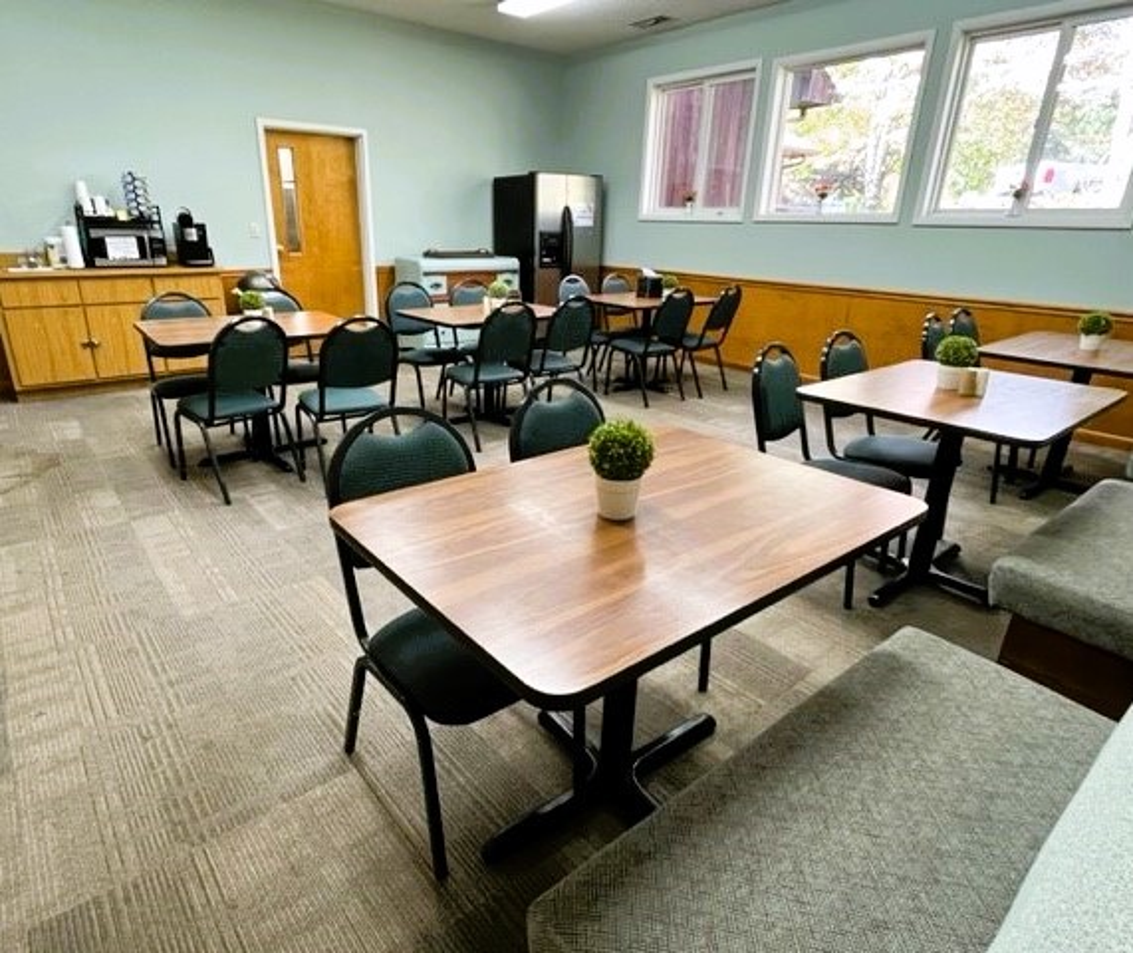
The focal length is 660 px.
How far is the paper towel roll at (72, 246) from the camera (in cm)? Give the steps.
Opposite edges: (65, 223), (75, 269)
Actual span: about 32.0 cm
Span in pixels = sqrt((75 - 65)^2 + (269 - 223)^2) = 47 px
Distance from the camera = focal length * actual span / span in pixels = 660 * 32.0 / 47 = 449.4 cm
